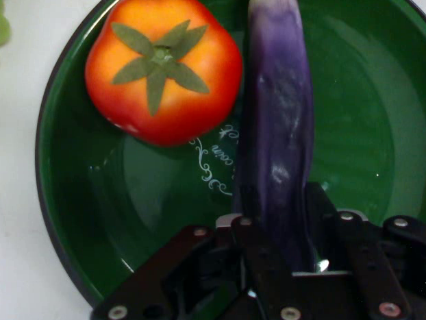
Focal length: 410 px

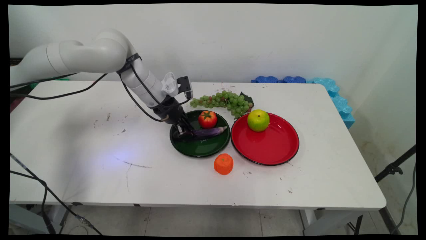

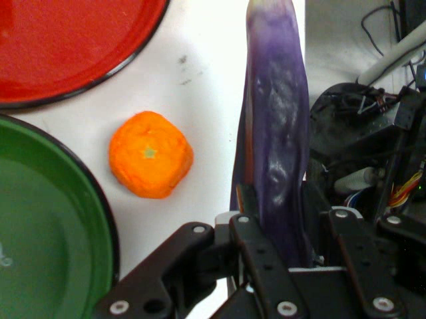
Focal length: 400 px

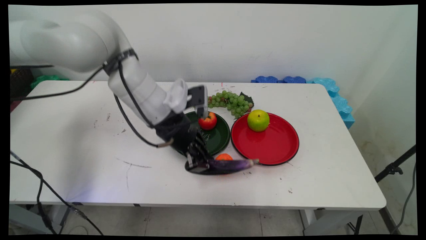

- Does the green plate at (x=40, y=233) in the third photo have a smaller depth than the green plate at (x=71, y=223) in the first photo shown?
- no
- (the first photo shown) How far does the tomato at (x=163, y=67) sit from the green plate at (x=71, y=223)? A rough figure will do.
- 0.09m
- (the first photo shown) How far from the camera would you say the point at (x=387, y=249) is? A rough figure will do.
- 0.15m
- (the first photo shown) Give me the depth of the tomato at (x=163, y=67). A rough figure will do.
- 0.18m
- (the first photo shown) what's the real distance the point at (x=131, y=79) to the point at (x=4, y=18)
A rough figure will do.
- 0.11m
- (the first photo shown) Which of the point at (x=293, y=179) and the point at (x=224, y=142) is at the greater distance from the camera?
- the point at (x=224, y=142)
